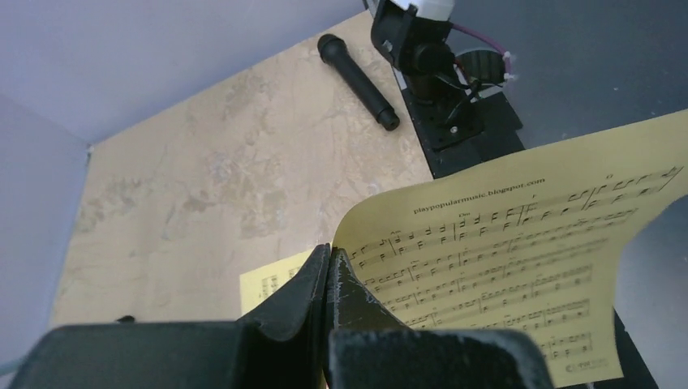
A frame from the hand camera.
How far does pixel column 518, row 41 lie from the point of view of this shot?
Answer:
49.0 centimeters
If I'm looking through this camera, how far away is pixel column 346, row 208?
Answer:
48.3 centimeters
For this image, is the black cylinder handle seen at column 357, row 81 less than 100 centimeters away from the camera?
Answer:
yep
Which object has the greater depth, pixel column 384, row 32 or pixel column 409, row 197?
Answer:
pixel column 384, row 32
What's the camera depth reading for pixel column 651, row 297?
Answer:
31.2 centimeters
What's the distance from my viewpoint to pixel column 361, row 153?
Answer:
51.4 centimeters
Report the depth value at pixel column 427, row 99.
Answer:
48.0 centimeters
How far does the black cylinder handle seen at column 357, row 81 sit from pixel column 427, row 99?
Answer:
12.1 centimeters
